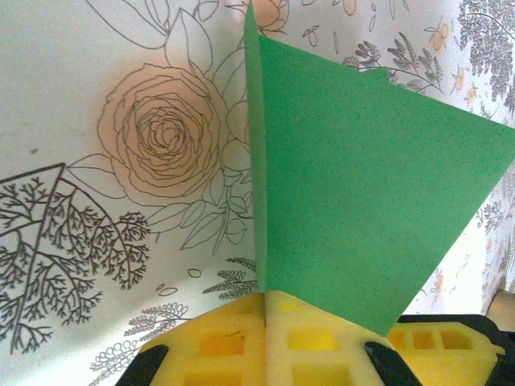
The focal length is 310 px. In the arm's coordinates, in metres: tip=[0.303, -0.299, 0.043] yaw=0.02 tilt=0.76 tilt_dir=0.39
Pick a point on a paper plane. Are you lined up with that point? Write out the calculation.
Paper plane: at (354, 193)
Going straight down, the gripper lands at: (217, 279)
Offset right in the picture ≈ 0.036 m
Offset up in the picture ≈ 0.030 m
Picture right, in the arm's axes = (cos(yaw), sin(yaw)) = (cos(0.02), sin(0.02)) = (1.000, 0.020)
Picture up, in the arm's axes = (-sin(yaw), cos(yaw)) = (-0.020, 1.000)
Move = offset right * picture right + offset up * picture up = 0.036 * (1.000, 0.020) + 0.030 * (-0.020, 1.000) = (0.035, 0.031) m
Goal = tip + move = (0.303, -0.299) + (0.035, 0.031) = (0.338, -0.268) m
Length of the move = sqrt(0.035^2 + 0.031^2) = 0.047 m
Lined up (within 0.02 m)? 0.047 >= 0.02, so no
